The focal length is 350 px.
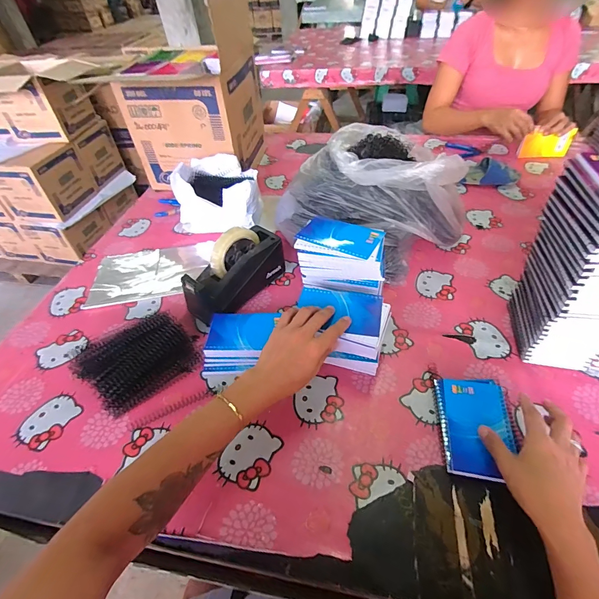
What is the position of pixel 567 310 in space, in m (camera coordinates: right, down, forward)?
(0.356, 0.014, 0.452)

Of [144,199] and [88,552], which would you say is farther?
[144,199]

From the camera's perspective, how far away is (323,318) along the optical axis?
19.85 inches

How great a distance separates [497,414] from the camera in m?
0.487

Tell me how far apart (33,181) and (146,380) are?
181.5 centimetres

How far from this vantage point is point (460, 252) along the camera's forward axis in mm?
758

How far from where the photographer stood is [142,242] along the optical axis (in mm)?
882

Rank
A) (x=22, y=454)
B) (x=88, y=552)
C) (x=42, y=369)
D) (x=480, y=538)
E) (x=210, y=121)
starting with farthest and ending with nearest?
(x=210, y=121) > (x=42, y=369) > (x=22, y=454) > (x=480, y=538) > (x=88, y=552)

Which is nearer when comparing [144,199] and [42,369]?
[42,369]

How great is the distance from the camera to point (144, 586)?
3.947 ft

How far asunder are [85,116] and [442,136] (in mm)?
1990

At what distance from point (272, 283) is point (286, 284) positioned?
0.031 meters

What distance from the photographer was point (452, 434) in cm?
47.3

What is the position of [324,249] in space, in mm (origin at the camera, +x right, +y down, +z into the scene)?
(40, -82, 556)

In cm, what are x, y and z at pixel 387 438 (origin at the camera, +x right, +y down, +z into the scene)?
(12.6, 19.7, 49.3)

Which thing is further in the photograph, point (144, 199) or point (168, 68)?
point (144, 199)

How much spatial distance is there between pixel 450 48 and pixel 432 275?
0.881 m

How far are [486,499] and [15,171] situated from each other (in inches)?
90.69

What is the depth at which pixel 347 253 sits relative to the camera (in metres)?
0.545

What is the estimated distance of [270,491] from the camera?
1.509 feet

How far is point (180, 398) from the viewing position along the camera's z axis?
56.2 cm

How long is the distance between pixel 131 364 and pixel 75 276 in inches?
15.01

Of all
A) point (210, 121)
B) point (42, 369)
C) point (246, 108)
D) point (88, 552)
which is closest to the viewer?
point (88, 552)
